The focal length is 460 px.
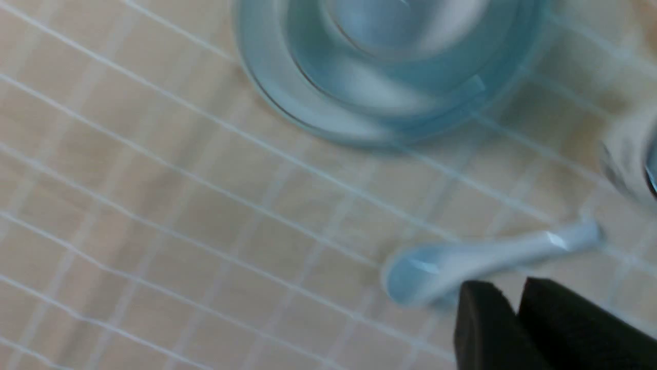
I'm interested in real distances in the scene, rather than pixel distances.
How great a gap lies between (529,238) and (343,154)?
0.131 meters

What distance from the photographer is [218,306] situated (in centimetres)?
31.3

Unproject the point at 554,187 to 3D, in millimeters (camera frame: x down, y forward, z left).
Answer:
(-4, 297, -138)

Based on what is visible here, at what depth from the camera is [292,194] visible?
30.3cm

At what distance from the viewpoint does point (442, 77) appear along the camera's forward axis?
0.940 feet

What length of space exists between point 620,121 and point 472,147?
9.1 centimetres

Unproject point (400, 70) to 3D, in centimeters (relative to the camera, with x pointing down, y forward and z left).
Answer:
(-7.6, 28.7, -3.8)

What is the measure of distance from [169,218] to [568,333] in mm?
264

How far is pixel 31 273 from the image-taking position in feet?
1.028

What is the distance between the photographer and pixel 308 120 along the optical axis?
286 mm

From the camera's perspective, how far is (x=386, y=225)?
303 mm

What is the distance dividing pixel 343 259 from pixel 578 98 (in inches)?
7.03

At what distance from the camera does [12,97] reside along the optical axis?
30.5cm

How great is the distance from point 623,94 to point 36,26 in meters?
0.374

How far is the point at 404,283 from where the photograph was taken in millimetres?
308

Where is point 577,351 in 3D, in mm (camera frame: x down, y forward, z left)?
(31, 93, -48)

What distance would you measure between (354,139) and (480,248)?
109 mm

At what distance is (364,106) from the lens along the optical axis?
0.289 meters
